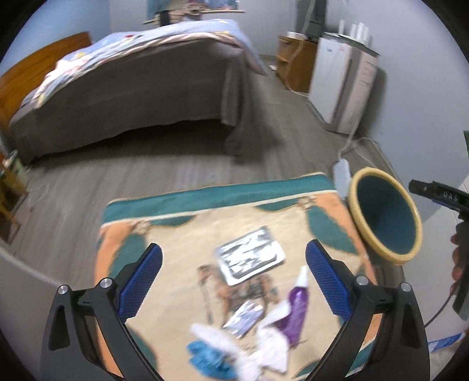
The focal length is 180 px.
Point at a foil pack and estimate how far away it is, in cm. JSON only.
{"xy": [249, 258], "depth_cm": 26.9}
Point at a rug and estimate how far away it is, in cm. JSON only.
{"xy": [175, 231], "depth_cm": 30.2}
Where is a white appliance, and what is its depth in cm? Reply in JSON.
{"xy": [343, 85], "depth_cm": 70.8}
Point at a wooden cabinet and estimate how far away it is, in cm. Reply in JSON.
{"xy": [296, 66], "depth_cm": 115.2}
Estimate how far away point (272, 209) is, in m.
0.329
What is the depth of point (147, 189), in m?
0.650
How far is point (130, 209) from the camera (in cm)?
31.6
